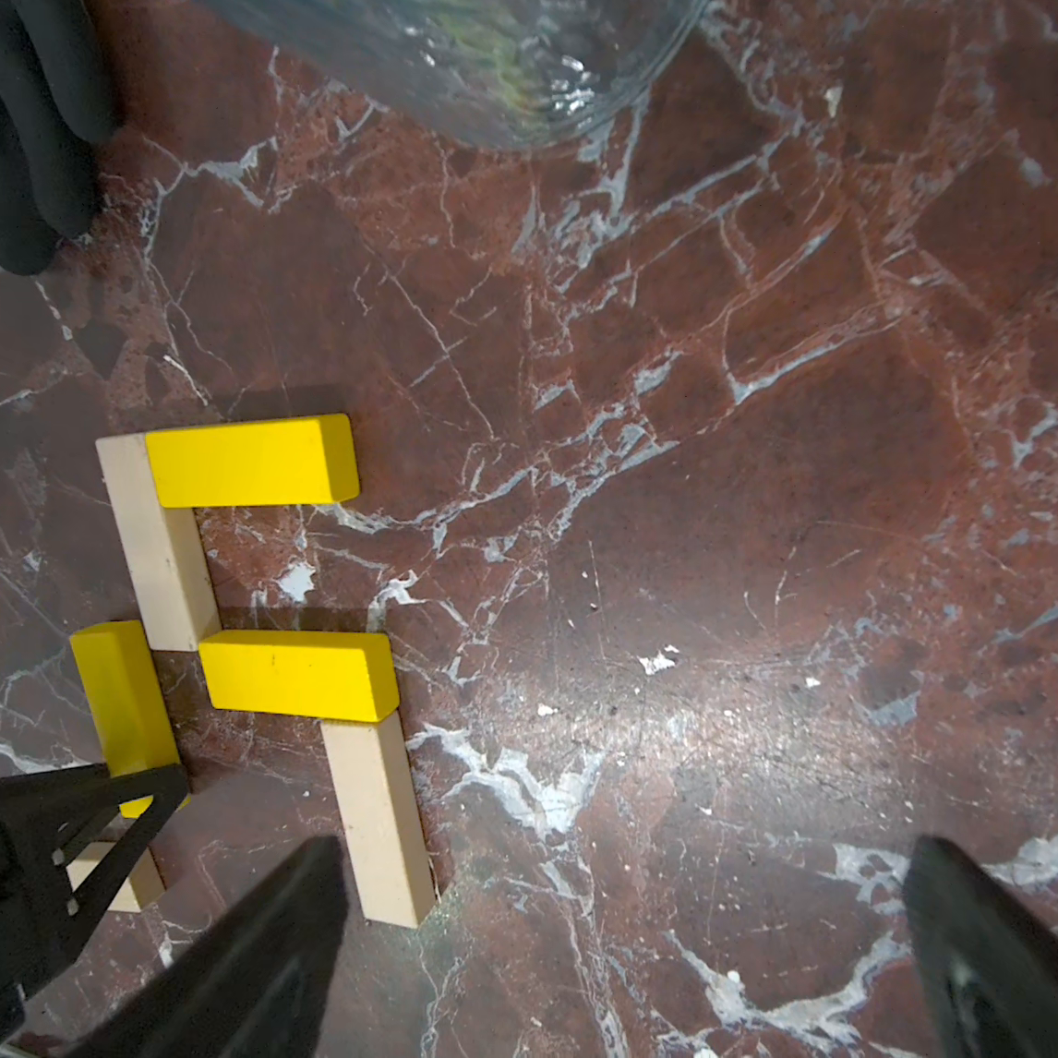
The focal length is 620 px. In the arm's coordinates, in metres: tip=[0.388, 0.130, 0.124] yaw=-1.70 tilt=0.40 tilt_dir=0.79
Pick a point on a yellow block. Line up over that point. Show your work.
Yellow block: pixel (282, 460)
Spot straight below the gripper: (742, 593)
Error right in the picture ≈ -0.171 m
Error up in the picture ≈ 0.033 m
Picture right, in the arm's axes = (cos(yaw), sin(yaw)) = (cos(-1.70), sin(-1.70)) = (-0.129, -0.992)
Picture up, in the arm's axes = (-sin(yaw), cos(yaw)) = (0.992, -0.129)
Move = error right * picture right + error up * picture up = -0.171 * (-0.129, -0.992) + 0.033 * (0.992, -0.129) = (0.055, 0.165) m
New position = tip + move = (0.388, 0.130) + (0.055, 0.165) = (0.443, 0.295) m
Distance to move = sqrt(0.055^2 + 0.165^2) = 0.174 m
Lined up to begin with (within 0.02 m)? 0.174 >= 0.02, so no
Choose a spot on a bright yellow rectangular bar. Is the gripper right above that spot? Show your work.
Bright yellow rectangular bar: pixel (115, 667)
Spot straight below the gripper: (742, 593)
Error right in the picture ≈ -0.284 m
Error up in the picture ≈ -0.065 m
Picture right, in the arm's axes = (cos(yaw), sin(yaw)) = (cos(-1.70), sin(-1.70)) = (-0.129, -0.992)
Picture up, in the arm's axes = (-sin(yaw), cos(yaw)) = (0.992, -0.129)
Move = error right * picture right + error up * picture up = -0.284 * (-0.129, -0.992) + (-0.065) * (0.992, -0.129) = (-0.028, 0.290) m
New position = tip + move = (0.388, 0.130) + (-0.028, 0.290) = (0.360, 0.420) m
Distance to move = sqrt((-0.028)^2 + 0.290^2) = 0.291 m
Lined up (within 0.02 m)? 0.291 >= 0.02, so no
